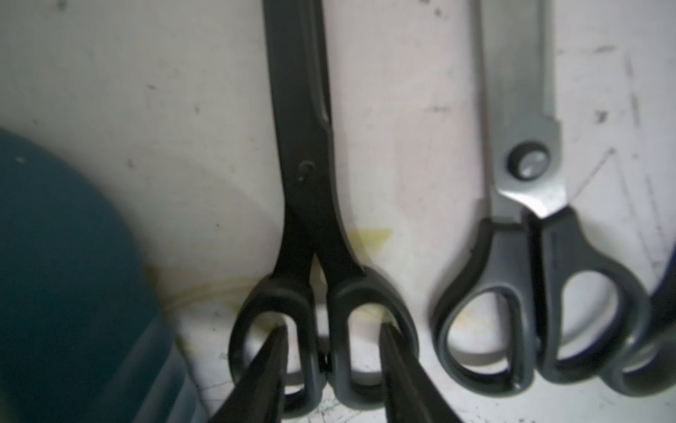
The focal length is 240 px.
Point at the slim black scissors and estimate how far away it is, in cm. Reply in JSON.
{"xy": [294, 22], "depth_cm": 5.2}
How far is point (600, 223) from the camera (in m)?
0.073
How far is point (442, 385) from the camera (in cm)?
10.4
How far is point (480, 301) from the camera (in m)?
0.085
